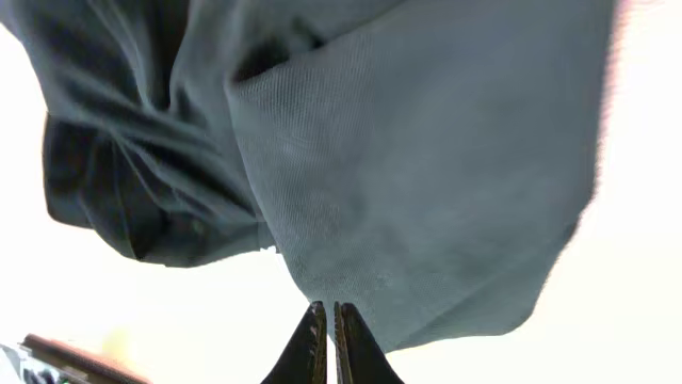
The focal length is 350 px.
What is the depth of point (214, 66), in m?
0.167
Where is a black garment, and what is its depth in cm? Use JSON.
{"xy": [368, 128], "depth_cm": 16.0}
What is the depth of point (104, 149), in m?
0.220
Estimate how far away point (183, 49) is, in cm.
16.7
